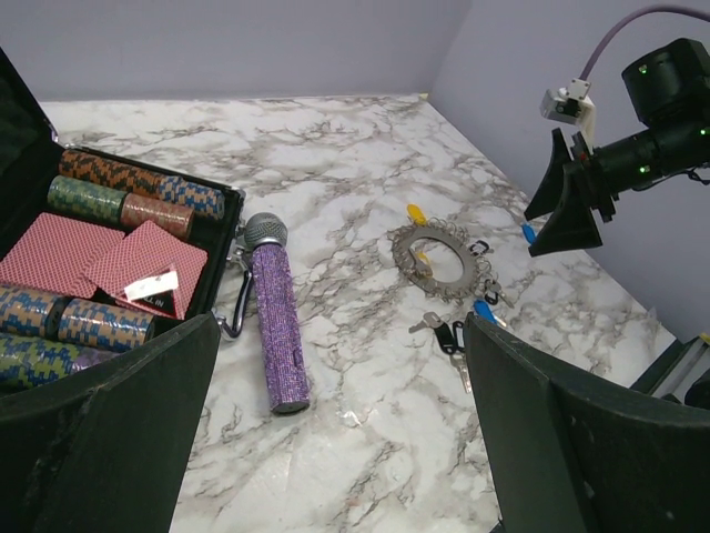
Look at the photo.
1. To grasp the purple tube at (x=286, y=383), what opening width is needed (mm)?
37 mm
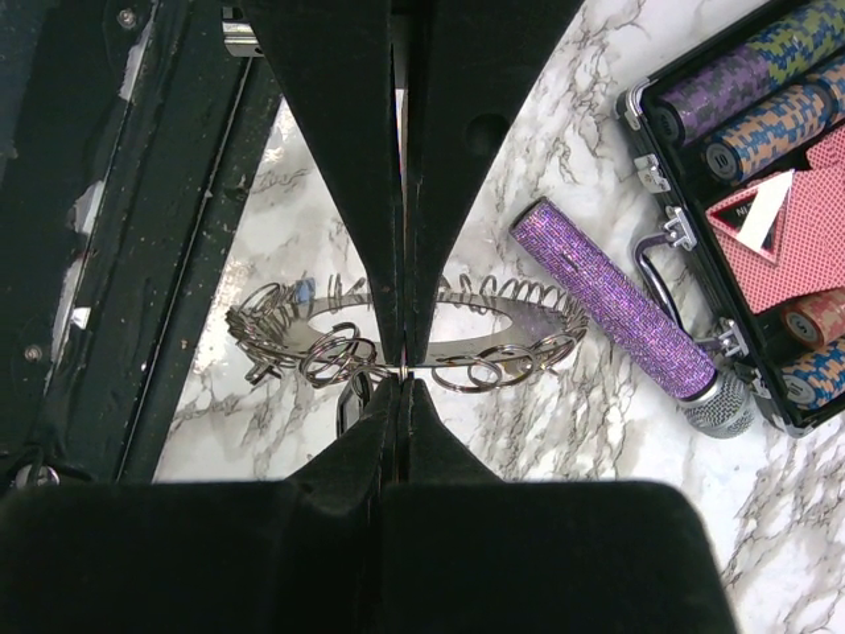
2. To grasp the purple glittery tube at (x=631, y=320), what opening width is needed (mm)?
36 mm
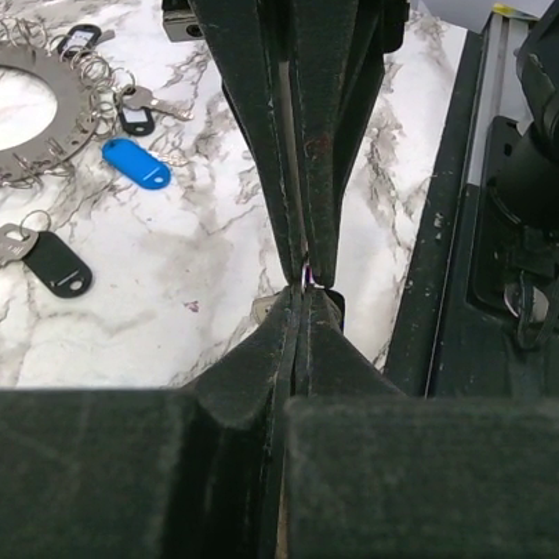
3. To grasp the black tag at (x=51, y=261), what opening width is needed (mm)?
21 mm
